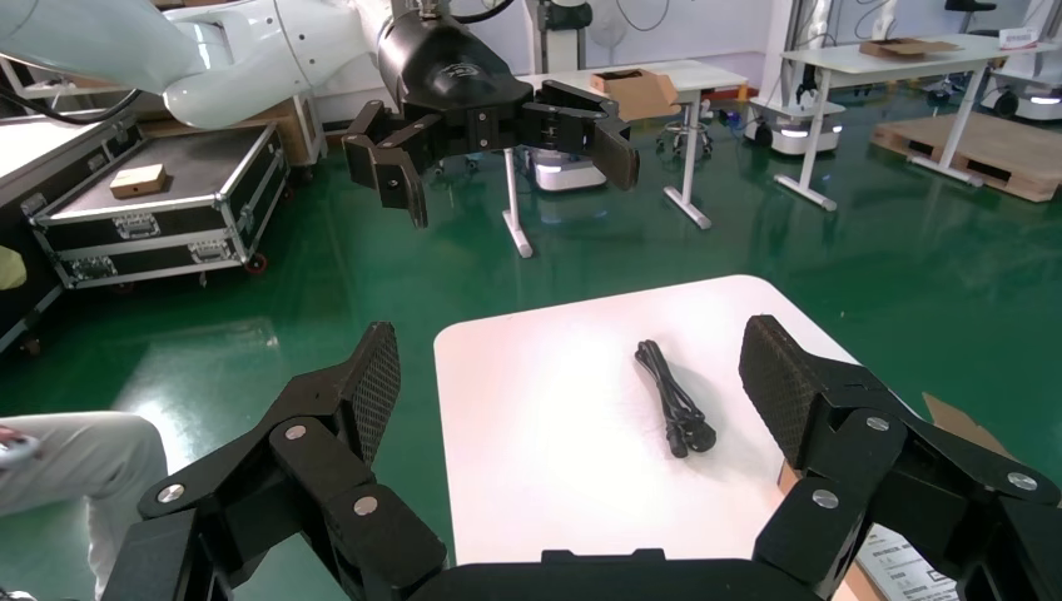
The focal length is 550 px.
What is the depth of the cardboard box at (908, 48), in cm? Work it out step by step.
Actual span: about 49.8 cm
Edges: (859, 48), (959, 48)
Span in the image = 959 - 859 = 100 px
Depth = focal length * actual span / span in the image = 550 * 49.8 / 100 = 273.9 cm
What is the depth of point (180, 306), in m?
2.39
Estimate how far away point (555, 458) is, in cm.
66.3
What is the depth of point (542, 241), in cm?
279.3
